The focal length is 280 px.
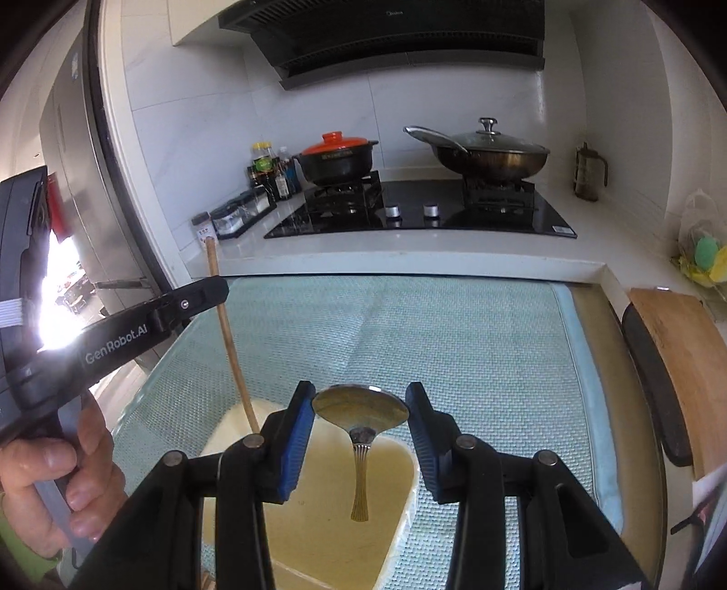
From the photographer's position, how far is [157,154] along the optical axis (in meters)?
0.52

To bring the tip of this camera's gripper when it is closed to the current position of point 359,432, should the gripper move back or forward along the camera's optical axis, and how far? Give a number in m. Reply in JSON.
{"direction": "back", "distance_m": 0.025}

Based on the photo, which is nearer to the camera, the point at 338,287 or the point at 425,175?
the point at 338,287

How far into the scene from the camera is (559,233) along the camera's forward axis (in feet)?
1.51

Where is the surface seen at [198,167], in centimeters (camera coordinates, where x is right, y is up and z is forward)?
(-50.3, 46.2, 68.1)

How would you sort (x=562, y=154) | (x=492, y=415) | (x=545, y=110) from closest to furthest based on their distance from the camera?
(x=492, y=415)
(x=545, y=110)
(x=562, y=154)

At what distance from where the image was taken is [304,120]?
0.86m

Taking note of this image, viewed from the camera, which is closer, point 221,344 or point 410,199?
point 221,344

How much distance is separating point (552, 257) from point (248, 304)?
0.61m

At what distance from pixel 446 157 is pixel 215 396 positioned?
26.91 inches

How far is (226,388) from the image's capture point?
394mm

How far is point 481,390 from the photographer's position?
31.9cm

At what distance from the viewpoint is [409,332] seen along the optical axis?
1.384 ft

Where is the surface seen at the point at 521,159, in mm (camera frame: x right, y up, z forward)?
(357, 341, 467)

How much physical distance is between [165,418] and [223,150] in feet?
2.81

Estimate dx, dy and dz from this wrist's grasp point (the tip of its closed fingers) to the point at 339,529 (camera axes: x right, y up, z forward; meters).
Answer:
(-0.021, -0.180, 0.090)

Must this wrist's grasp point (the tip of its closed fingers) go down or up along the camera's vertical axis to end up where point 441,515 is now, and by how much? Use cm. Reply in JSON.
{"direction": "down", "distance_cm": 16.3}

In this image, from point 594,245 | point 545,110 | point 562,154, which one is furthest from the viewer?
point 562,154

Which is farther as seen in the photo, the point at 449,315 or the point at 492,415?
the point at 449,315

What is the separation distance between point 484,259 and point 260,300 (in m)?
0.45

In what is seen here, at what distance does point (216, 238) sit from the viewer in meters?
0.72

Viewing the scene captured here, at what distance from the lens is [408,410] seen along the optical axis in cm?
10.5

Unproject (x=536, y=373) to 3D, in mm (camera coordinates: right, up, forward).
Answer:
(239, -80, 315)

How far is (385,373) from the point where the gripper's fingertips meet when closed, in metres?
0.25

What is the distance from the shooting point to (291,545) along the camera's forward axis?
208 millimetres

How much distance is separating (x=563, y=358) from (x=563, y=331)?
56mm

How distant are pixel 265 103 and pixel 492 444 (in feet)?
4.12
